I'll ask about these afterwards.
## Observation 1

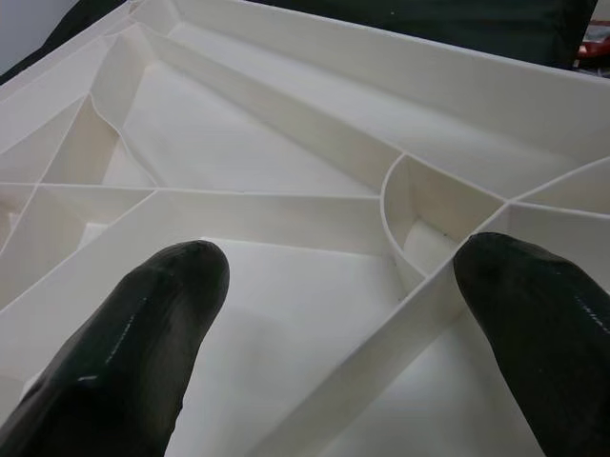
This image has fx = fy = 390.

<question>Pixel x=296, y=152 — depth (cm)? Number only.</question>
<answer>18.6</answer>
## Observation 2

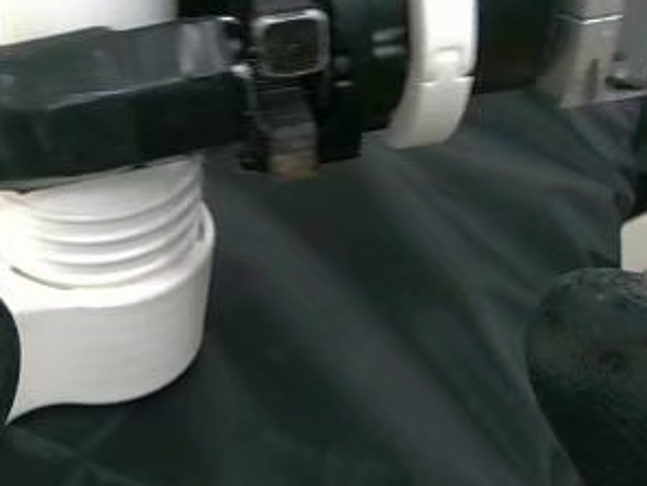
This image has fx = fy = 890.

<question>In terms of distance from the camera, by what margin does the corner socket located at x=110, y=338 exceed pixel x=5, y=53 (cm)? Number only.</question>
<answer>3.9</answer>
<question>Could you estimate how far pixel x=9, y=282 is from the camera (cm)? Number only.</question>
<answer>18.5</answer>
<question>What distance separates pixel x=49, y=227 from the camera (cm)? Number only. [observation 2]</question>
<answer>17.7</answer>
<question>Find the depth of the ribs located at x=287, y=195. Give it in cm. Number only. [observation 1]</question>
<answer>13.5</answer>
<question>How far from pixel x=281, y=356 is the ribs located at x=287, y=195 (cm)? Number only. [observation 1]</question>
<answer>5.4</answer>
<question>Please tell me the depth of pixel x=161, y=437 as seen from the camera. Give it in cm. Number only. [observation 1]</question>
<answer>6.7</answer>
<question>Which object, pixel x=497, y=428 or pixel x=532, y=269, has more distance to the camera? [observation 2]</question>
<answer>pixel x=532, y=269</answer>
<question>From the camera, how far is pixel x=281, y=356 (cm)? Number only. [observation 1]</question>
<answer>12.6</answer>
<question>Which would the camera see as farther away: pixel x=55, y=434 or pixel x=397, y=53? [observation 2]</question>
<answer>pixel x=55, y=434</answer>
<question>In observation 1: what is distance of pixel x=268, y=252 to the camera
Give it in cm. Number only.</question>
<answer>15.7</answer>
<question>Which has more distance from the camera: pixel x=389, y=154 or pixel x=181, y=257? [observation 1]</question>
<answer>pixel x=389, y=154</answer>
